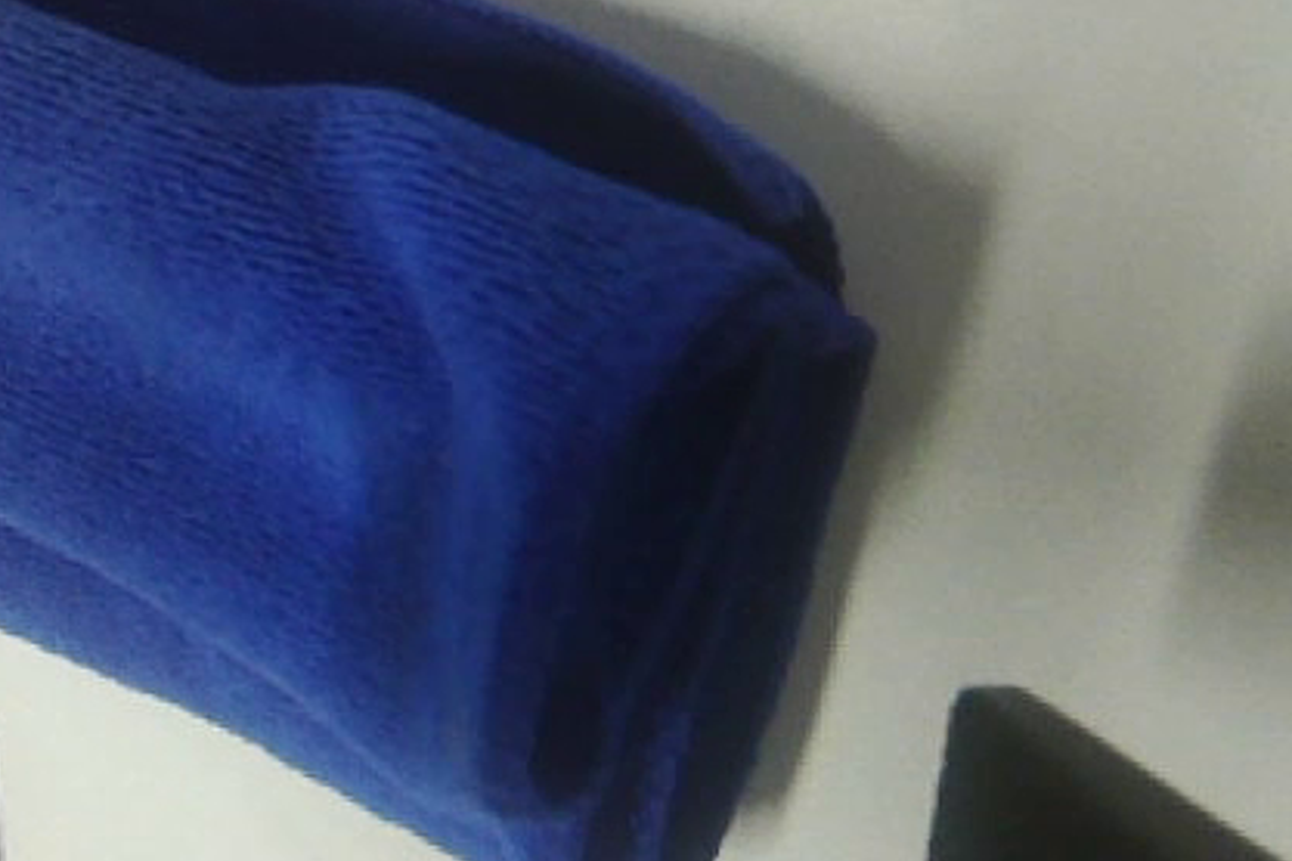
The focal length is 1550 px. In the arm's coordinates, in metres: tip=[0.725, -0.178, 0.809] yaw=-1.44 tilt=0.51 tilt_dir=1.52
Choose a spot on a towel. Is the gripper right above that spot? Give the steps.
Towel: pixel (137, 264)
Going straight down, the gripper lands at: (526, 744)
Gap right in the picture ~ -0.043 m
Gap up in the picture ~ 0.036 m
Picture right, in the arm's axes = (cos(yaw), sin(yaw)) = (cos(-1.44), sin(-1.44)) = (0.130, -0.991)
Picture up, in the arm's axes = (-sin(yaw), cos(yaw)) = (0.991, 0.130)
Move = gap right * picture right + gap up * picture up = -0.043 * (0.130, -0.991) + 0.036 * (0.991, 0.130) = (0.030, 0.047) m
Target = tip + move = (0.725, -0.178) + (0.030, 0.047) = (0.755, -0.131) m
Length of the move = sqrt(0.030**2 + 0.047**2) = 0.056 m
Lined up (within 0.02 m)? 0.056 >= 0.02, so no
